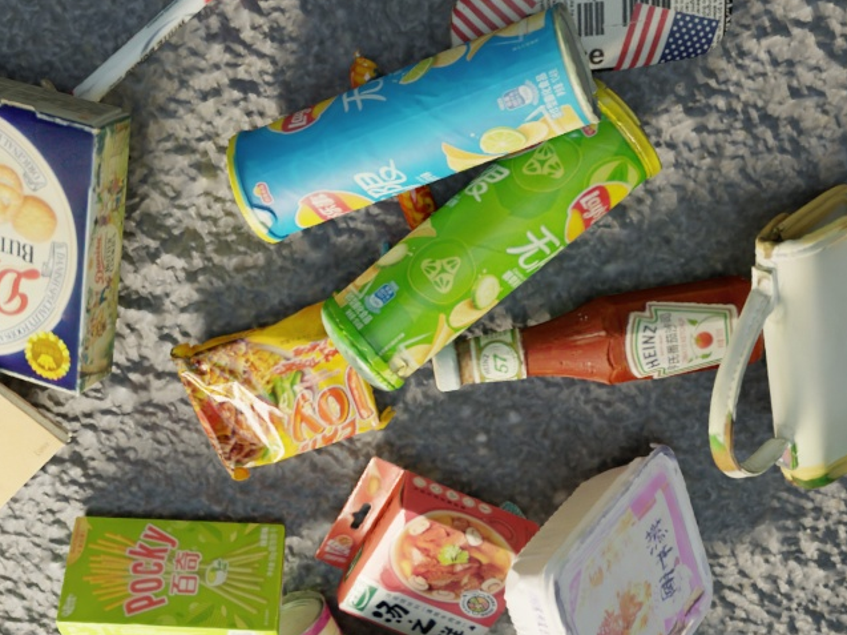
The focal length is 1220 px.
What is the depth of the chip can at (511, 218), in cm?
74.5
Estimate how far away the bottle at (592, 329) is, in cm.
78.8
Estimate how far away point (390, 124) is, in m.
0.68
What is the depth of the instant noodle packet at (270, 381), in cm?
83.0
